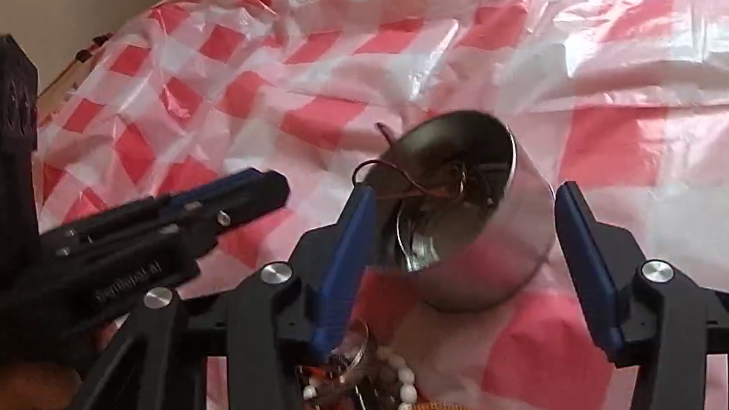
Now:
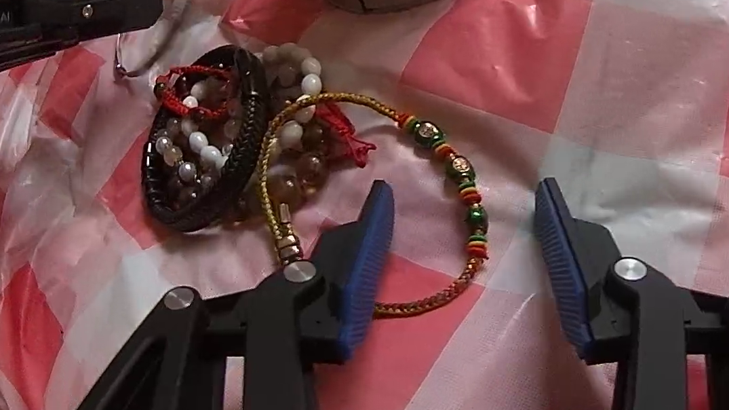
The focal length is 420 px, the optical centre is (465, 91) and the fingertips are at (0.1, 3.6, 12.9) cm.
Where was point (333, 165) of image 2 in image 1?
out of view
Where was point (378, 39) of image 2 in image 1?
[456, 345]
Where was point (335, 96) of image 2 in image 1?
[427, 406]
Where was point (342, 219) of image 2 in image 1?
out of view
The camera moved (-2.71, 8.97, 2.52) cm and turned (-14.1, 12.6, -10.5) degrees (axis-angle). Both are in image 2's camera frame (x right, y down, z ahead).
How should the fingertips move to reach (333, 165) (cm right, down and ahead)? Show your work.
Match in image 1: out of view, so can't triangulate
Depth ≈ 13.5 cm
Right of the camera ≈ -4.4 cm
Down from the camera ≈ 2.5 cm
From the fingertips = (right, down, depth) − fingertips = (-4.4, 2.5, 13.5) − (0.1, 3.6, 12.9) = (-4.5, -1.1, 0.6) cm
Between the fingers? maybe
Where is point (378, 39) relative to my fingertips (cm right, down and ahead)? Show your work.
Match in image 1: (456, 345)
Lens distortion: too large to triangulate
Depth ≈ 16.3 cm
Right of the camera = (x − centre x) × depth ÷ focal length = (378 − 465) × 16.3 ÷ 420 = -3.4 cm
Down from the camera = (y − centre y) × depth ÷ focal length = (39 − 91) × 16.3 ÷ 420 = -2.0 cm
From the fingertips = (right, down, depth) − fingertips = (-3.4, -2.0, 16.3) − (0.1, 3.6, 12.9) = (-3.5, -5.6, 3.4) cm
Between the fingers? no
